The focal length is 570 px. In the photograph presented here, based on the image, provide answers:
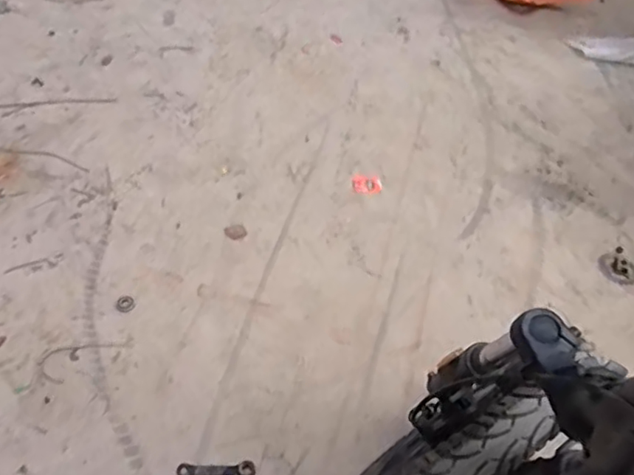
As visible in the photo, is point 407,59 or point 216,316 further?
point 407,59

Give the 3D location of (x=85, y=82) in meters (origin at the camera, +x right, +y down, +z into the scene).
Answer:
(-0.631, -0.423, 1.508)

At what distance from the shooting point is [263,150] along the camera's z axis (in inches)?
55.59

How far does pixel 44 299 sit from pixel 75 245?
139 millimetres

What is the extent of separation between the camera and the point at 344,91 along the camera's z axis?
1621mm

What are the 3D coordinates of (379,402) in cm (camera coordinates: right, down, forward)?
(11.2, 29.8, 103.9)

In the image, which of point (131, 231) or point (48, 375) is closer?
point (48, 375)

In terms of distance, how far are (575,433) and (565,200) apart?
1.072m

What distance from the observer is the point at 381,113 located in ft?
5.190

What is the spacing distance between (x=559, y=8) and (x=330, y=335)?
1627 millimetres

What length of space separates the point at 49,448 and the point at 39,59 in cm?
114.9

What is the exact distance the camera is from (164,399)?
981 mm

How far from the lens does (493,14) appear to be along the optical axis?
198.4 cm

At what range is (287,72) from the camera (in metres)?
1.657

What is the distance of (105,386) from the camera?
98.0 cm

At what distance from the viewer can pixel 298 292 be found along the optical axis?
1130mm

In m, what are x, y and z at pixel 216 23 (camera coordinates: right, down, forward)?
(-0.314, -0.671, 1.757)

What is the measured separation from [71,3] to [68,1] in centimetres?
1.0

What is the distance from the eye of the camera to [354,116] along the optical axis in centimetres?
155.8

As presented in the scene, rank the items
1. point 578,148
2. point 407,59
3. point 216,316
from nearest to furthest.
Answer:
point 216,316 → point 578,148 → point 407,59

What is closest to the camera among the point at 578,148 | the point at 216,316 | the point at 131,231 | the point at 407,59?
the point at 216,316

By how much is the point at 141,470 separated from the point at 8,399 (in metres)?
0.269

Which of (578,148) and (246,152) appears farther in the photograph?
(578,148)
